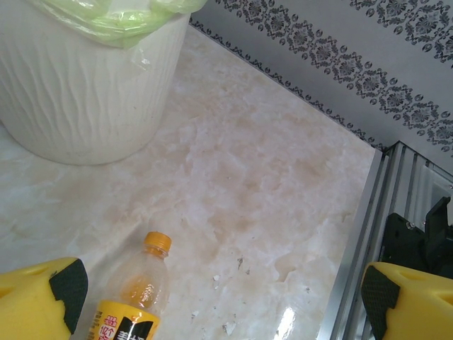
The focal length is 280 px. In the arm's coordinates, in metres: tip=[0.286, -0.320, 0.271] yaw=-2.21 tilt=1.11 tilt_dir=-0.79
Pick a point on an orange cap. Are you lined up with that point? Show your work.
Orange cap: at (157, 243)
Where the gripper would land if it went straight down: below the image
Error right in the image ≈ -0.011 m
Error up in the image ≈ 0.088 m
Image right, in the arm's axes = (cos(yaw), sin(yaw)) = (cos(-2.21), sin(-2.21)) = (-0.597, -0.803)
Image up, in the arm's axes = (-sin(yaw), cos(yaw)) = (0.803, -0.597)
Move = error right * image right + error up * image up = -0.011 * (-0.597, -0.803) + 0.088 * (0.803, -0.597) = (0.077, -0.044) m
Goal = tip + move = (0.286, -0.320) + (0.077, -0.044) = (0.363, -0.364) m
Length of the move = sqrt(0.077^2 + (-0.044)^2) = 0.089 m
Lined up (within 0.02 m)? 0.089 >= 0.02, so no
